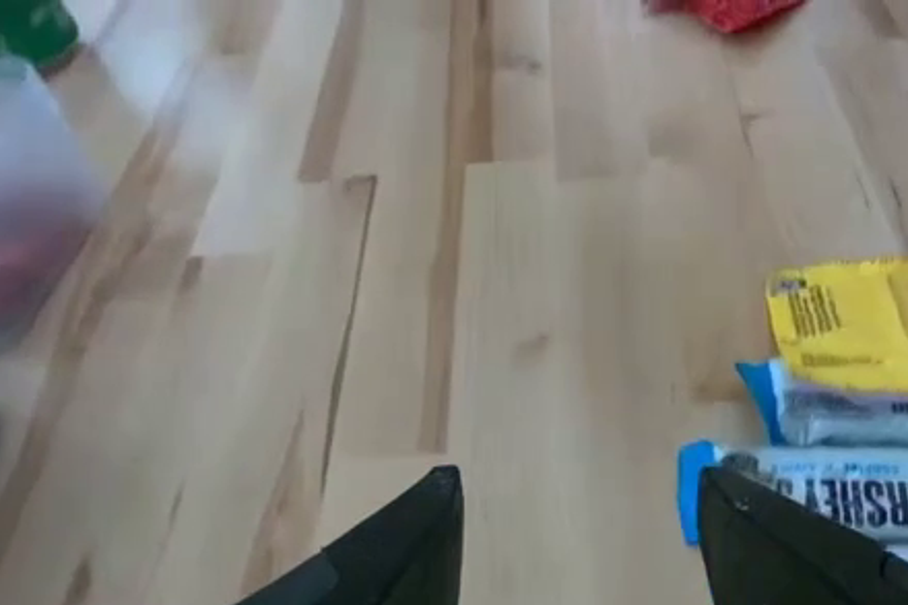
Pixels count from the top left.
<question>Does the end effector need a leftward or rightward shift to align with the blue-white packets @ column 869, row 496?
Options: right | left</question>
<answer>right</answer>
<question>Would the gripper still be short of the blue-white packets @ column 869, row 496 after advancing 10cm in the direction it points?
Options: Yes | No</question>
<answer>No</answer>
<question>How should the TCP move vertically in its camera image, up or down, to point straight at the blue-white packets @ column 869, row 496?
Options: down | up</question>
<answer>down</answer>
